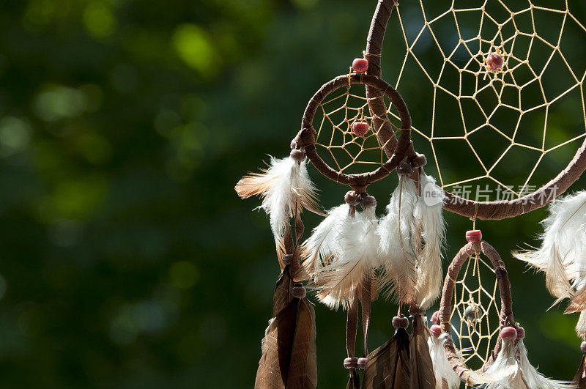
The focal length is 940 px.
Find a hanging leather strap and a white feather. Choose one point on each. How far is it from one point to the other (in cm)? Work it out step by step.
Hanging leather strap: pixel (366, 311), depth ≈ 42.7 cm
White feather: pixel (430, 239), depth ≈ 42.2 cm
Gap in the image plane ≈ 4.3 cm
Depth gap = 42.7 − 42.2 = 0.5 cm
Distance = √(gap in the image plane² + depth gap²) = √(4.3² + 0.5²) = 4.3 cm
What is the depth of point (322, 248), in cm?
43.8
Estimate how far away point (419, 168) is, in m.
0.424
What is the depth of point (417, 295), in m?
0.421
